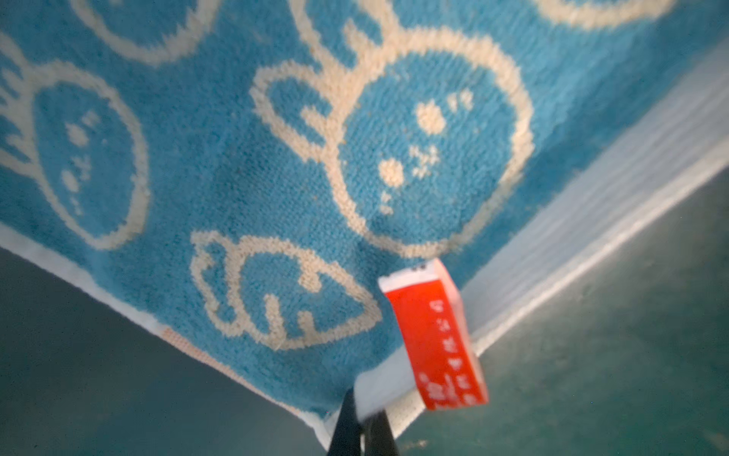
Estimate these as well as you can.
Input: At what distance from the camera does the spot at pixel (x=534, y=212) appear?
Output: Maybe 6.9 centimeters.
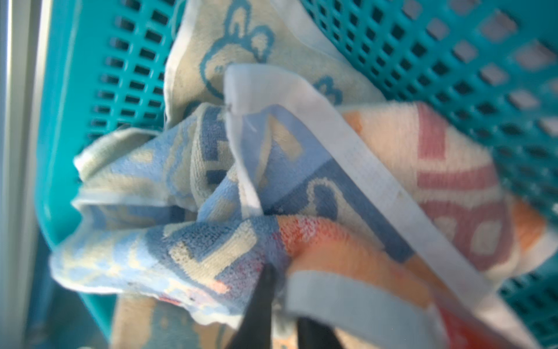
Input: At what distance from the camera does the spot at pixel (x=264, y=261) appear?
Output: Maybe 9.0 centimeters.
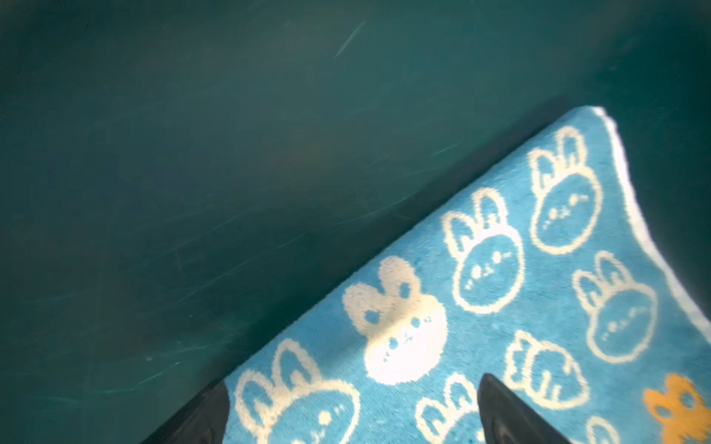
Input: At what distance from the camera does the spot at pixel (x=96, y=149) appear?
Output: Maybe 11.7 centimeters.
